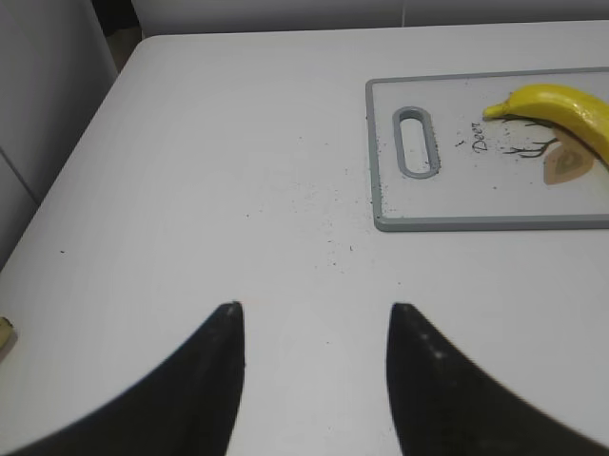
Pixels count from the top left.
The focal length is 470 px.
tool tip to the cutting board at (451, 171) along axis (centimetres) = 34
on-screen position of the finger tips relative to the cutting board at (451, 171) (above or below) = below
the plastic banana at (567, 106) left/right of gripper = right
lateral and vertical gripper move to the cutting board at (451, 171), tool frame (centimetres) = 13 to the right and 5 down
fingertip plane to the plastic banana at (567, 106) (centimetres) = 36
